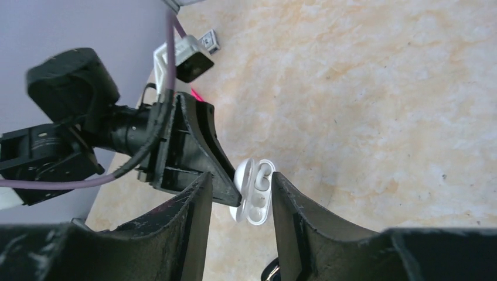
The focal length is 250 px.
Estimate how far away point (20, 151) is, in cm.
26.0
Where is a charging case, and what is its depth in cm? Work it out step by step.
Pixel: (252, 178)
Opposite edges: (249, 221), (254, 162)
Size in pixels = sqrt((254 - 249)^2 + (221 - 162)^2) = 59 px
Actual size: about 6.1 cm
Depth = focal length * actual size / size in pixels = 250 * 6.1 / 59 = 25.8 cm
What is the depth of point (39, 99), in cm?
23.7
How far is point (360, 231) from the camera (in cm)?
6.8
